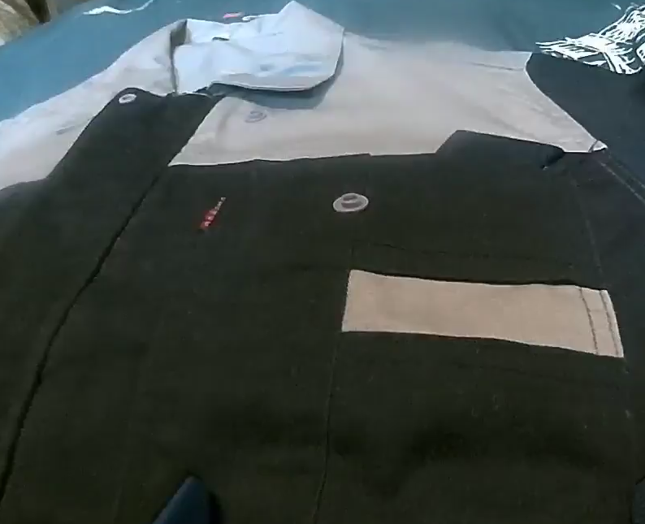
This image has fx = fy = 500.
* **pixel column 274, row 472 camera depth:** 10.5 cm
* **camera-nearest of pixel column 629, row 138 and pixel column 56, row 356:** pixel column 56, row 356
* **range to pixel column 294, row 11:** 37.1 cm
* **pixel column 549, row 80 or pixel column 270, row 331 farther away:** pixel column 549, row 80
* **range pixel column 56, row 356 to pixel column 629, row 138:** 24.1 cm
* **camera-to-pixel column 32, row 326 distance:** 15.3 cm
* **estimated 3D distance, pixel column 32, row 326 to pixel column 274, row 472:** 10.6 cm
